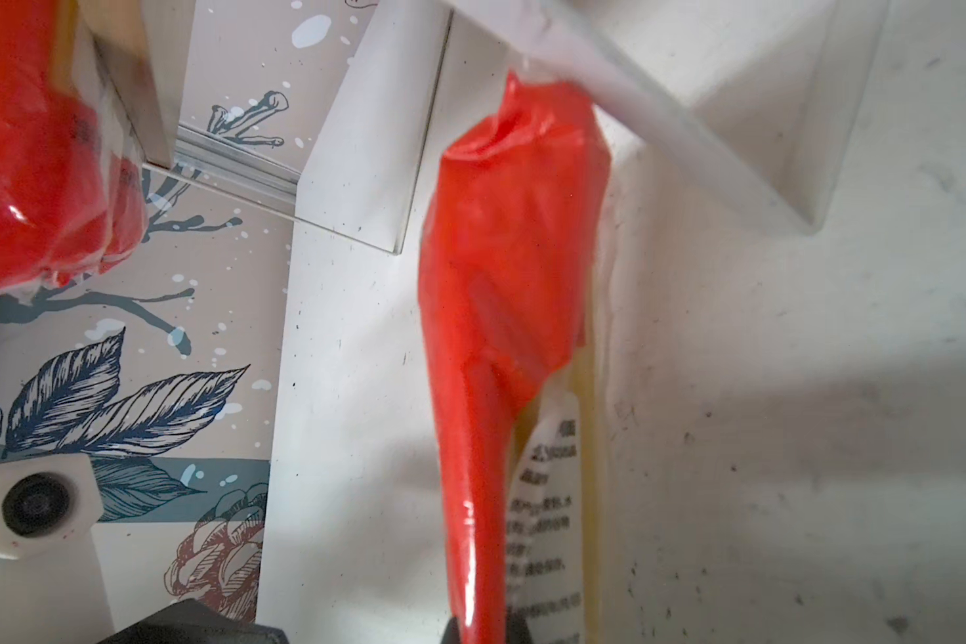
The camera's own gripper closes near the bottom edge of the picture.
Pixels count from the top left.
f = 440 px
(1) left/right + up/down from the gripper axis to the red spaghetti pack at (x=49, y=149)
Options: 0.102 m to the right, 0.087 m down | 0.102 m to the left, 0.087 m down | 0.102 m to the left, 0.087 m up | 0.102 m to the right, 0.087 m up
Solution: 0.102 m to the left, 0.087 m up
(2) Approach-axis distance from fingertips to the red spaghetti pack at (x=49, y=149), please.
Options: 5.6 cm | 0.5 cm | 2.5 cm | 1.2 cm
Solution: 5.6 cm
